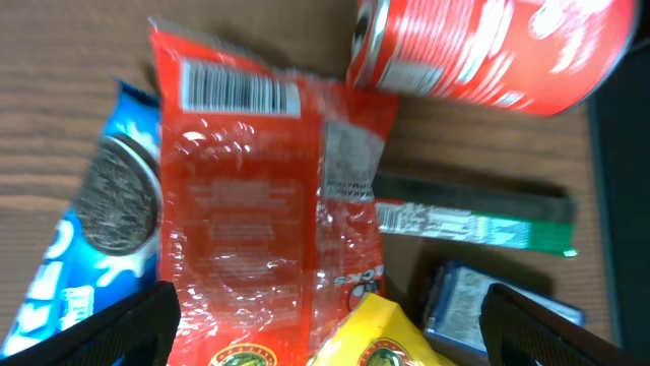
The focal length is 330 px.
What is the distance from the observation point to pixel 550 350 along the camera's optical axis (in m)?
0.066

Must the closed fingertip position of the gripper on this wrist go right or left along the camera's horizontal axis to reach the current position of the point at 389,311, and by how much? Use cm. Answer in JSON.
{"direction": "right", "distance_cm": 3.1}

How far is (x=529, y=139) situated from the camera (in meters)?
0.194

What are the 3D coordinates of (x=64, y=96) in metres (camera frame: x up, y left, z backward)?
(0.046, 0.140, -0.173)

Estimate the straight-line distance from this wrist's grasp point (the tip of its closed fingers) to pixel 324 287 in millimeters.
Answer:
44

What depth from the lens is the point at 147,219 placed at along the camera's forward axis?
0.135 meters

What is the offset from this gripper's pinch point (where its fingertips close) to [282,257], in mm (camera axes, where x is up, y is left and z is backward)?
(4, 17, -37)

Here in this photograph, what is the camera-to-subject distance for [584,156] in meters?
0.196

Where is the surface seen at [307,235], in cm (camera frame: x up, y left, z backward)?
(-2.1, 0.8, -13.3)

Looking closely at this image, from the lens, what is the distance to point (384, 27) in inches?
4.89

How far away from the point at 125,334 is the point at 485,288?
6.04 inches

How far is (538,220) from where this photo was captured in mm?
171

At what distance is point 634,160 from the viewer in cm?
16.7

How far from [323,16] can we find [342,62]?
2.9cm

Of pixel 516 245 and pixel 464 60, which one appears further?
pixel 516 245

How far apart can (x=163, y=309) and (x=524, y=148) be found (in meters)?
0.200

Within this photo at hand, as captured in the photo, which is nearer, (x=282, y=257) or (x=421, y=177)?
(x=282, y=257)

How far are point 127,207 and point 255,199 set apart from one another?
5.4cm

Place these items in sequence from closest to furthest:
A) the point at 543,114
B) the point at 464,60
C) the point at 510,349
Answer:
the point at 510,349, the point at 464,60, the point at 543,114

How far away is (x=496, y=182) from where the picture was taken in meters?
0.190

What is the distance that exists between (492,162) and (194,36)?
18.4 cm

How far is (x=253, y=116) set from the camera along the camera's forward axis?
12.3 centimetres

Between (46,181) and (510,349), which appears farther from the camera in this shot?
(46,181)

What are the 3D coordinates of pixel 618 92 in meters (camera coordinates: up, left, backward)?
(0.048, -0.154, -0.173)

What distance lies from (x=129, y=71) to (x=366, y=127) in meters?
0.133

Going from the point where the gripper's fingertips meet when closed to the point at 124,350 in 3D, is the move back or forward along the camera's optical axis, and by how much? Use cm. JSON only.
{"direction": "back", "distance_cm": 2.2}

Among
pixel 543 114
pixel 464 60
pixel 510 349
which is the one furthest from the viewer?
pixel 543 114
